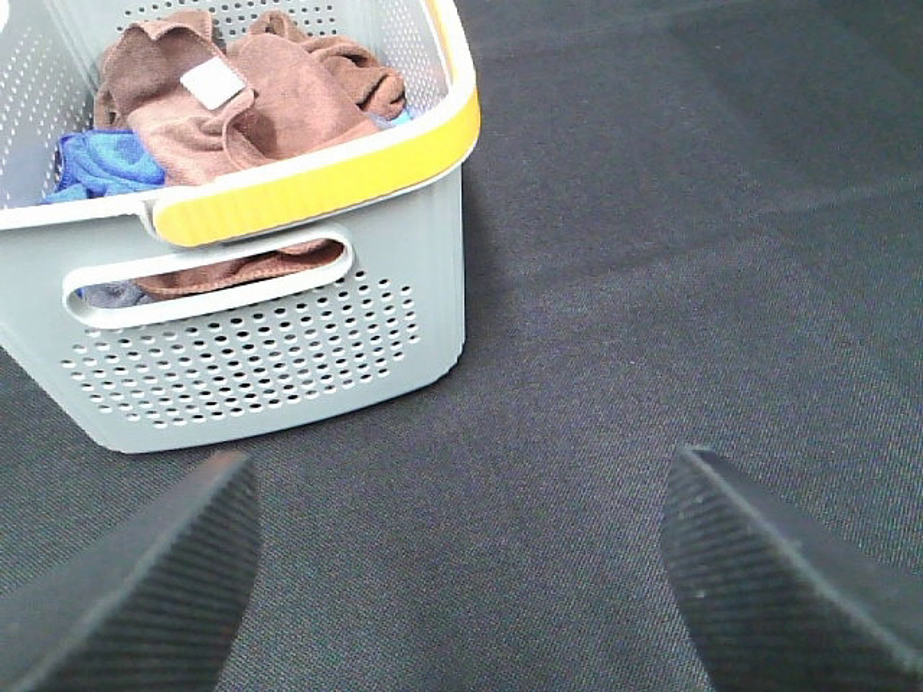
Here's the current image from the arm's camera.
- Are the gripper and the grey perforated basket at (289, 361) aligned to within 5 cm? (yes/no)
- No
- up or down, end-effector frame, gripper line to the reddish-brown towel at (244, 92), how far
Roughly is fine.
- A correction of 4 cm up.
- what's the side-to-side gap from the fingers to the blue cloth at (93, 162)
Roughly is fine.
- Roughly 23 cm left.
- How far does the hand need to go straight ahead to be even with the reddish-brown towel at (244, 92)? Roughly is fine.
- Roughly 41 cm ahead of the tips.
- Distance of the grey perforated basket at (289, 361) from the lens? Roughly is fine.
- 37 cm.
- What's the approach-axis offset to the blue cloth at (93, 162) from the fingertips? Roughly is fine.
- Looks like 38 cm.
